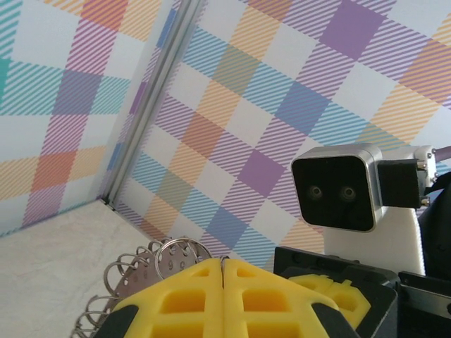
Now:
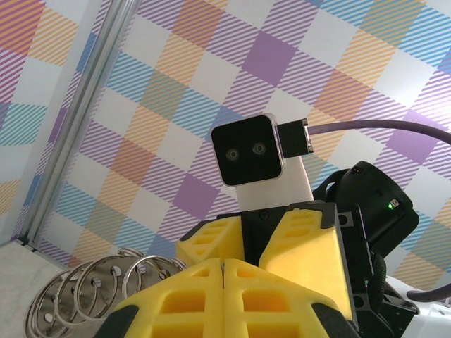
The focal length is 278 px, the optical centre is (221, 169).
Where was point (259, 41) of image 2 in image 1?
[341, 10]
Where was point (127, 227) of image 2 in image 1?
[193, 197]
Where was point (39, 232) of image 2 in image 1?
[117, 195]
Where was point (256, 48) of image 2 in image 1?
[337, 19]
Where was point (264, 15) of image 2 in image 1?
out of view
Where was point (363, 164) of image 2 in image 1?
moved
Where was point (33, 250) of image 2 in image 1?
[113, 209]
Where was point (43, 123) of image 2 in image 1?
[126, 95]
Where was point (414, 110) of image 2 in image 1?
out of view
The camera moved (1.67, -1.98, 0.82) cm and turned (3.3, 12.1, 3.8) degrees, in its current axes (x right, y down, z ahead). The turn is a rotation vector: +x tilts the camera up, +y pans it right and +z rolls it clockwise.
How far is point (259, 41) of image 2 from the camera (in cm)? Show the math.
In image 1: (341, 10)
Lens distortion: small
With the camera's turn undone = (341, 10) rotated by (-3.3, -12.1, -3.8) degrees = (265, 34)
Parallax in y = 34 − 41 = -7 px, too small to triangulate
Depth by eye ≈ 58.6 cm
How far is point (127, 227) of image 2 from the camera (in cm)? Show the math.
In image 1: (193, 197)
Lens distortion: small
With the camera's turn undone = (193, 197) rotated by (-3.3, -12.1, -3.8) degrees = (134, 219)
Parallax in y = 219 − 227 = -8 px, too small to triangulate
Depth by eye ≈ 69.7 cm
